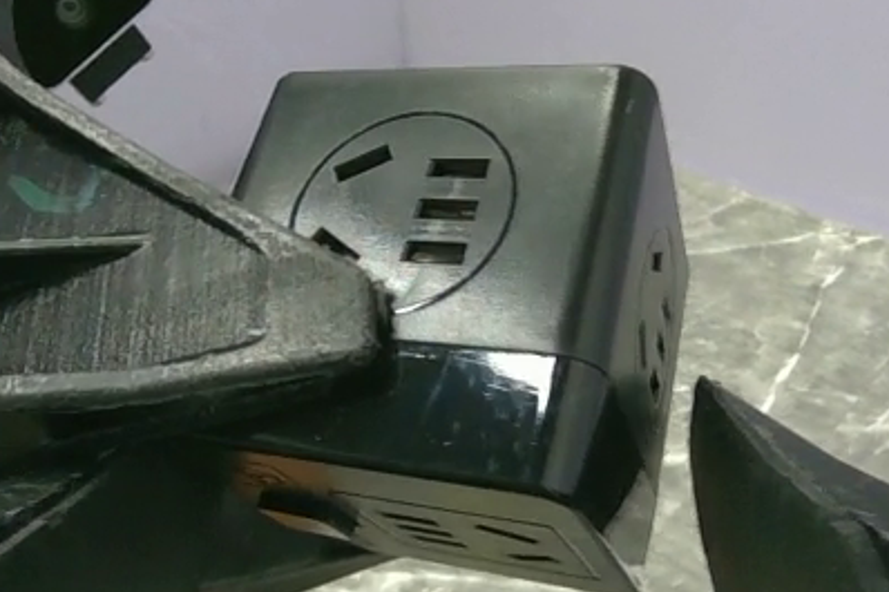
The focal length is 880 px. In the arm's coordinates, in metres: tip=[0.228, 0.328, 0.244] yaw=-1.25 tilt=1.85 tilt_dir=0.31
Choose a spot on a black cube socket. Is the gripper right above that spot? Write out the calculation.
Black cube socket: at (503, 195)
Going straight down, the gripper lands at: (452, 405)
Offset right in the image ≈ 0.011 m
Offset up in the image ≈ -0.015 m (measured in the arm's xy plane; from this camera angle, the point appears above the landing spot)
Image right, in the arm's axes = (cos(yaw), sin(yaw)) = (cos(-1.25), sin(-1.25)) = (0.315, -0.949)
Image up, in the arm's axes = (-sin(yaw), cos(yaw)) = (0.949, 0.315)
Move = offset right × image right + offset up × image up = 0.011 × (0.315, -0.949) + (-0.015) × (0.949, 0.315) = (-0.011, -0.015) m
New position = tip + move = (0.228, 0.328) + (-0.011, -0.015) = (0.217, 0.313) m
Distance to move = √((-0.011)² + (-0.015)²) = 0.019 m
Lined up (within 0.02 m)? 0.019 < 0.02, so yes
